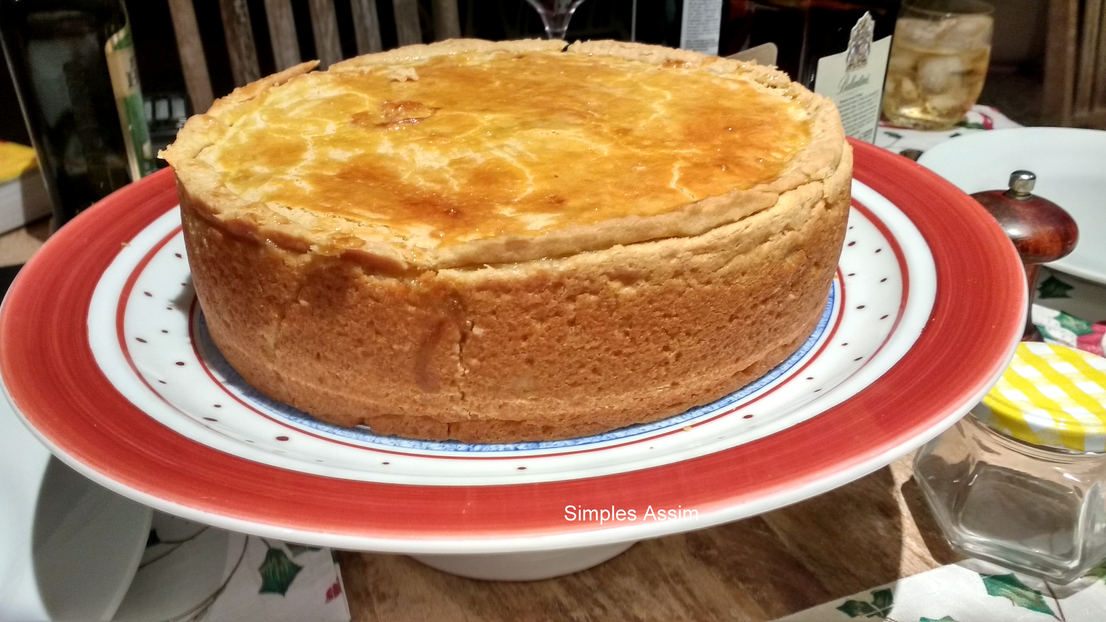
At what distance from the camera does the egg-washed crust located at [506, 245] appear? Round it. Estimated at 34 centimeters.
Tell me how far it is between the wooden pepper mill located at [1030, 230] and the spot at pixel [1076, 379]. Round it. About 9 centimeters, straight-line.
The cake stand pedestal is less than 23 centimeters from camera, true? nope
